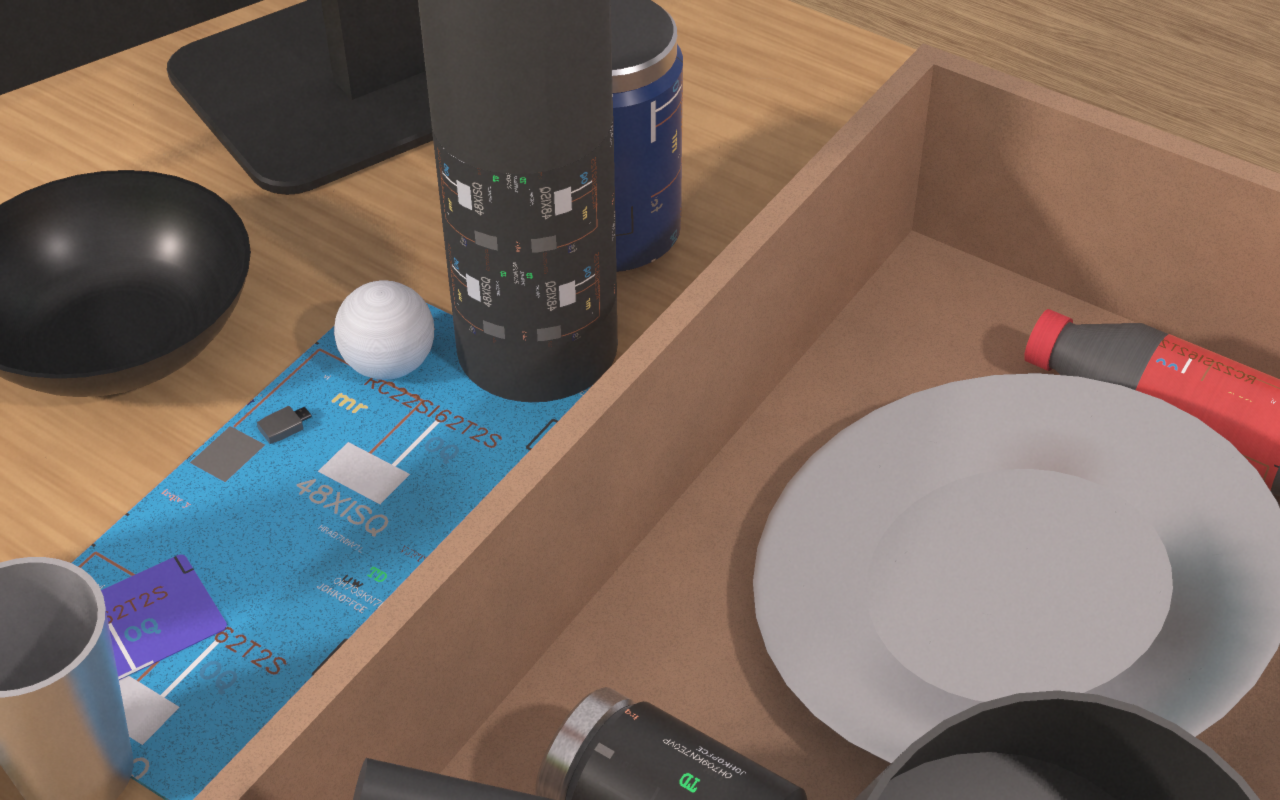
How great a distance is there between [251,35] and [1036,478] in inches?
23.73

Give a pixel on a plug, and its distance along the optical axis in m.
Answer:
(283,423), 0.956 m

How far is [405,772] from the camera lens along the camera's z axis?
23.82 inches

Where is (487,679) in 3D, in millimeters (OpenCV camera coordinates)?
(-68, 124, 819)

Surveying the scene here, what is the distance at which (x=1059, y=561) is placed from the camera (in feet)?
2.808

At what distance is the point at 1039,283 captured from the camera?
1.036m

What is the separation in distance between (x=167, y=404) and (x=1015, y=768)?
489 mm

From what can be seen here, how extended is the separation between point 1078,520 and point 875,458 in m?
0.104

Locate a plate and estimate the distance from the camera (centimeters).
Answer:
(1019, 559), 86.2 centimeters

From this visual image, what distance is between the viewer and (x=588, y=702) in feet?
2.525

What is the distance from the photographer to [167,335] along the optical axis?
1010mm

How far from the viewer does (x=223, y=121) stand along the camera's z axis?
1.132m

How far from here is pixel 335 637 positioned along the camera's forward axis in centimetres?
86.9

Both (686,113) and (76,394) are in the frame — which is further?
(686,113)

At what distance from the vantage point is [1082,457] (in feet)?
2.931

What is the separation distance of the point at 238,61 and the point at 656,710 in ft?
1.942

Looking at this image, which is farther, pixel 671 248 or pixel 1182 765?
pixel 671 248

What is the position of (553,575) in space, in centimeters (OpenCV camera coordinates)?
(-3.9, 7.9, 83.4)

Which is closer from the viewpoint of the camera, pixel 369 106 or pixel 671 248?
pixel 671 248
